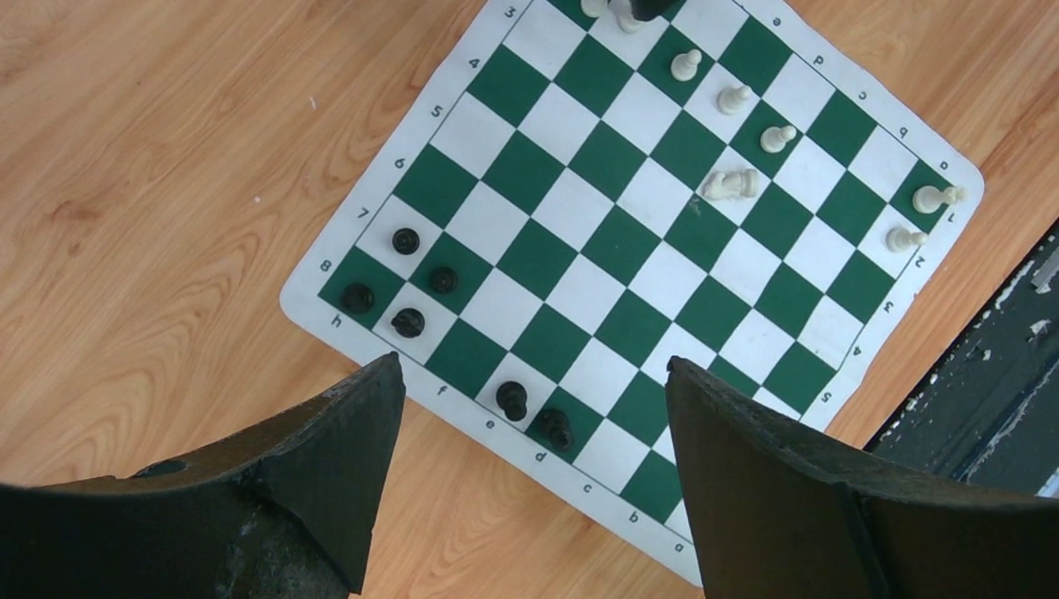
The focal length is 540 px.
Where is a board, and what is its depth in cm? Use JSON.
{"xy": [553, 150], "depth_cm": 32.7}
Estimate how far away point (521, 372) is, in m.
0.333
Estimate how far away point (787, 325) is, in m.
0.350
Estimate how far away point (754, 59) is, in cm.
33.9
